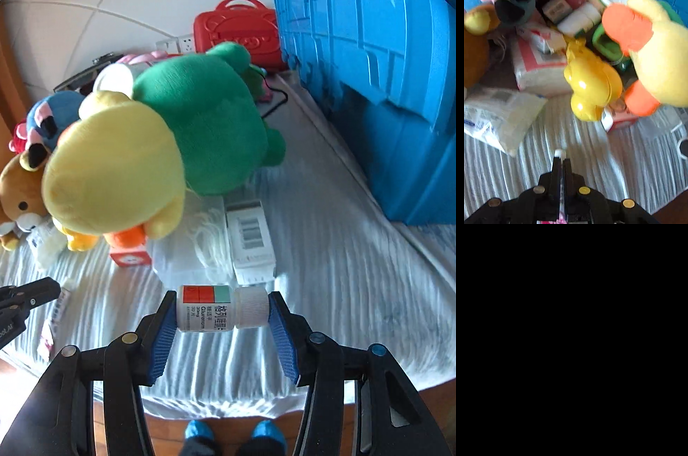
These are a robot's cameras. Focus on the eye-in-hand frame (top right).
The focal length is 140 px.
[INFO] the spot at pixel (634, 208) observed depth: 6.1 cm
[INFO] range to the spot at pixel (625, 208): 6.2 cm
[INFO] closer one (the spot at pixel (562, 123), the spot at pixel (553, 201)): the spot at pixel (553, 201)
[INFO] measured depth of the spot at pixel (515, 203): 6.3 cm
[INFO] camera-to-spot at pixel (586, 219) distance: 6.3 cm
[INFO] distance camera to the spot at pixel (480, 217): 4.4 cm
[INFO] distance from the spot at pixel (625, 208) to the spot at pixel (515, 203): 6.2 cm
